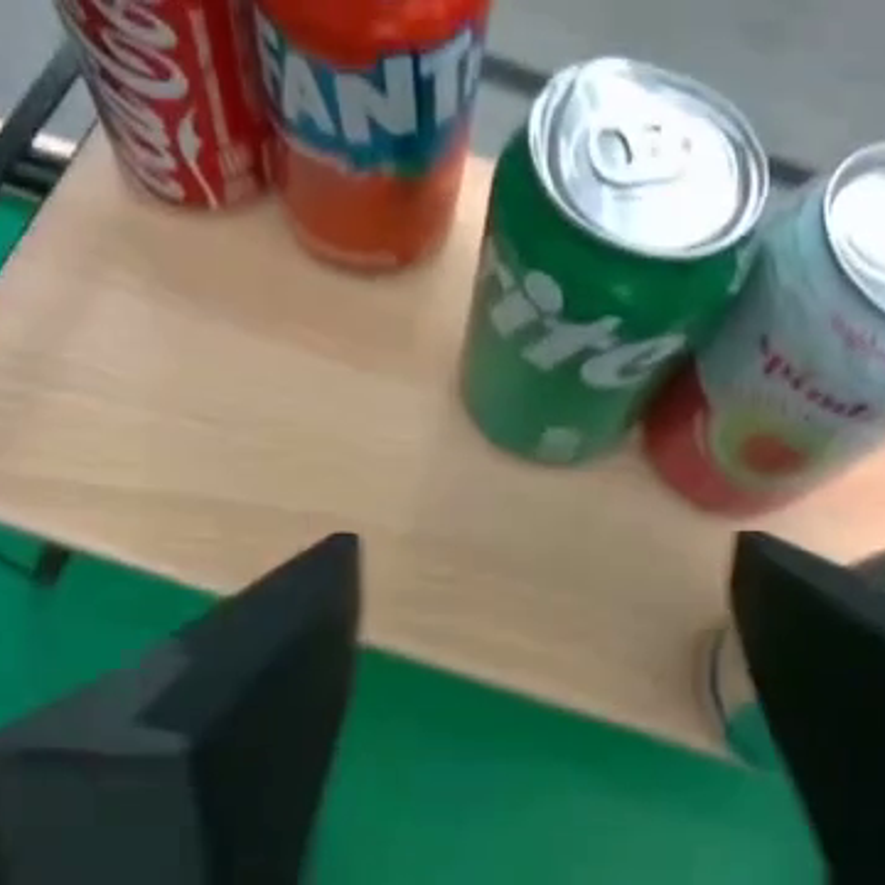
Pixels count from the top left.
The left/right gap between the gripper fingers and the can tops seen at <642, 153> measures 1 in to the right.
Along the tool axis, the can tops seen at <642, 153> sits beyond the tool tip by 4 in.
